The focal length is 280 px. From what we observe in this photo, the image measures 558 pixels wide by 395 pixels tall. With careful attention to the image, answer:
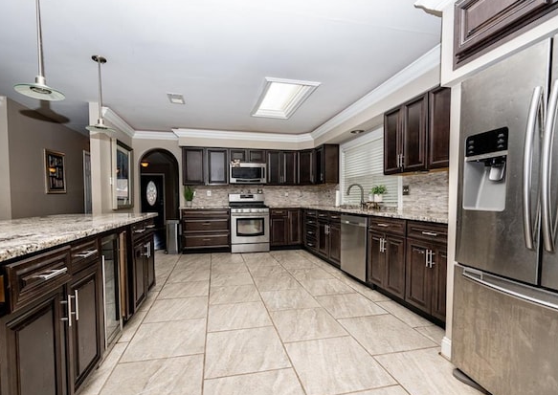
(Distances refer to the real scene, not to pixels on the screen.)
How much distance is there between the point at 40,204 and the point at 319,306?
4.90m

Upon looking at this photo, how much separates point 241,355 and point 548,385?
1.59 meters

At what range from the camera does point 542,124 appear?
119 centimetres

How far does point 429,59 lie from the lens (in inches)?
103

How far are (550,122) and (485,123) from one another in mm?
336

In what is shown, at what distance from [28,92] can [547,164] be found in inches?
118

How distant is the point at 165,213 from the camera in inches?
367

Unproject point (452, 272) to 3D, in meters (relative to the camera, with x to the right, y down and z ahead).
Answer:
(1.13, 0.49, 1.79)

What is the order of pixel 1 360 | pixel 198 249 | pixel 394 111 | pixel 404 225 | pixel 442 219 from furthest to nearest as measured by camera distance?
1. pixel 198 249
2. pixel 394 111
3. pixel 404 225
4. pixel 442 219
5. pixel 1 360

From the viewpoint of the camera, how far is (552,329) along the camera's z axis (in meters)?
1.14

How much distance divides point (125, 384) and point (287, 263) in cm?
309

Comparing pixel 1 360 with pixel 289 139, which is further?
pixel 289 139

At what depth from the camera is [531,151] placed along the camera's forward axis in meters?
1.21

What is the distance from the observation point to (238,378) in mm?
1632

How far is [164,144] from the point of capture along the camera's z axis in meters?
5.85

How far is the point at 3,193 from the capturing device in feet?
13.1

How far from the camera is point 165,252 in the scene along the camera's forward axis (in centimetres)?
544

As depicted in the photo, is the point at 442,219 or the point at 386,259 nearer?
the point at 442,219

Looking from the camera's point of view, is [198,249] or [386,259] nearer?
[386,259]

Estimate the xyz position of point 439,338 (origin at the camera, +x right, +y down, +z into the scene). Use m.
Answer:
(1.22, 1.07, 2.08)

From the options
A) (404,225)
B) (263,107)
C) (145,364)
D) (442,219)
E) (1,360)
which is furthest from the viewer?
(263,107)

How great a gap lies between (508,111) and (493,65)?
0.32 m

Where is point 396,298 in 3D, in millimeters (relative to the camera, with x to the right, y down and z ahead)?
(1193, 1030, 2783)
